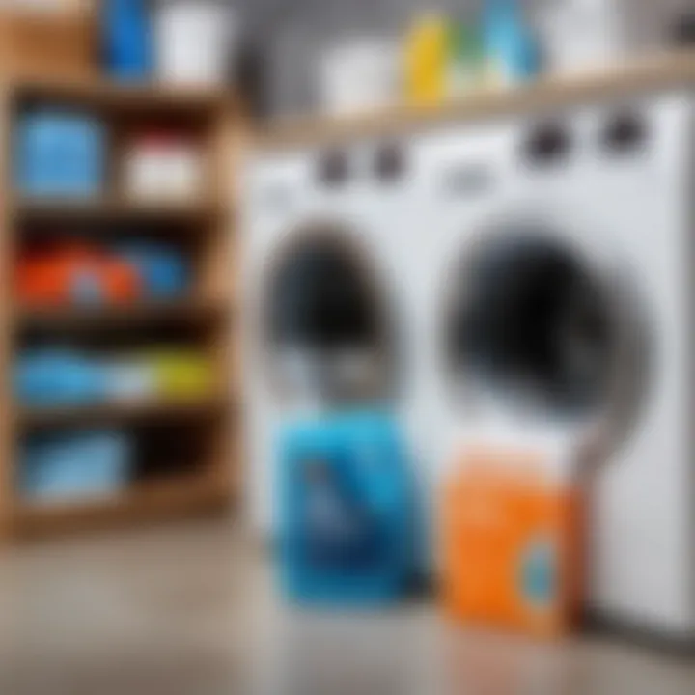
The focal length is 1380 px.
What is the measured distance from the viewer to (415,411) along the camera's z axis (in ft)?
7.09

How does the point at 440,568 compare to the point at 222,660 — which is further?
the point at 440,568

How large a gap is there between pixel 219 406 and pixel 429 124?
0.94 metres

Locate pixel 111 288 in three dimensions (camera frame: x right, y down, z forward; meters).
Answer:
(-0.46, -0.12, 2.69)

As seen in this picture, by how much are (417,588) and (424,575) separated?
2 centimetres

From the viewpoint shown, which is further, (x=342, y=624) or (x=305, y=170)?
(x=305, y=170)

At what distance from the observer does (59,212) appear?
8.79 feet

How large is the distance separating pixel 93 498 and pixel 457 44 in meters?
1.08

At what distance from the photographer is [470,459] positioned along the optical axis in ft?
6.51

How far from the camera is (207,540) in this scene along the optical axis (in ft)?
8.32

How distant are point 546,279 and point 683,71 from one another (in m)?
0.42

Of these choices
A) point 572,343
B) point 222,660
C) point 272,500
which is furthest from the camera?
point 272,500

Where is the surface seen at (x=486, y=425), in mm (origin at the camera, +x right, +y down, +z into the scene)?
(206, 115, 2057)

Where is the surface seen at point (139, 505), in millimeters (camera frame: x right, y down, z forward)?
(-406, 308, 2701)

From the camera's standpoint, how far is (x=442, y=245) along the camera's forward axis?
2115mm

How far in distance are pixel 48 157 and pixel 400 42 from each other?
2.39ft

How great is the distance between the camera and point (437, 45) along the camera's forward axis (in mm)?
2422

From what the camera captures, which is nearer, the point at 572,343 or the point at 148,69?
the point at 572,343

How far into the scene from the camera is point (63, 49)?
2689mm

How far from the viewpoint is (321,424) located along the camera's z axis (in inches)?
86.8

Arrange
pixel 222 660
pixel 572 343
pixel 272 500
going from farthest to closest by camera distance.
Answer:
pixel 272 500, pixel 572 343, pixel 222 660

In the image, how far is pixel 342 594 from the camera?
208 centimetres

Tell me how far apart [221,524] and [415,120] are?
3.09 feet
